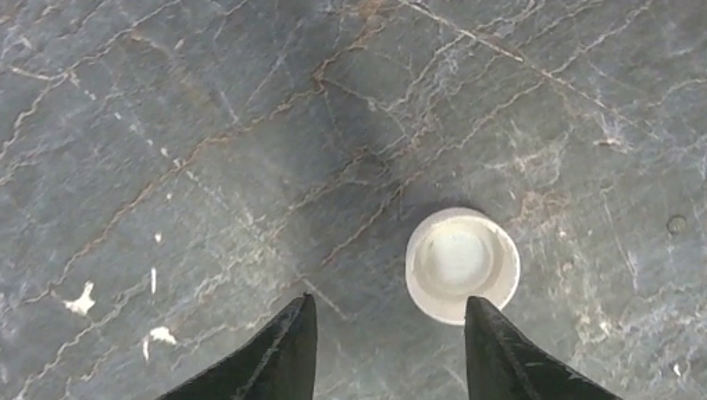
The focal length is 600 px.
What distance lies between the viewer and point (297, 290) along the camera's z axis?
6.99 inches

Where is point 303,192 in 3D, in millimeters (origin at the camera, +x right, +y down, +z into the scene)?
(-14, -2, 172)

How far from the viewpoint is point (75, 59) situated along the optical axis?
6.57 inches

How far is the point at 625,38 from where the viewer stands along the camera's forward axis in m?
0.160

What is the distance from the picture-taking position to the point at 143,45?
0.165m

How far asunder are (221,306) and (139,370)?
0.109ft

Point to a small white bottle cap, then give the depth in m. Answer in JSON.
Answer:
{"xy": [463, 264], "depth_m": 0.168}

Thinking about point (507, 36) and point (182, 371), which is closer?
point (507, 36)

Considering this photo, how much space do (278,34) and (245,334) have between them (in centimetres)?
8.7

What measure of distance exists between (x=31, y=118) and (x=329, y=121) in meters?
0.081

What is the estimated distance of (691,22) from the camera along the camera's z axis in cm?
15.8

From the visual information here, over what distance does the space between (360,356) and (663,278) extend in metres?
0.094

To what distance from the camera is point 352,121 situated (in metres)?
0.167

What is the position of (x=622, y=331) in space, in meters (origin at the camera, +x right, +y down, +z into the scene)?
(0.083, 0.040, 0.176)

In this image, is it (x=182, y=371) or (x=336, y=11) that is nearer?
(x=336, y=11)

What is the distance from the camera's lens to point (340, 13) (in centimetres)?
16.2

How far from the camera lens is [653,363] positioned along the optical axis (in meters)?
0.178
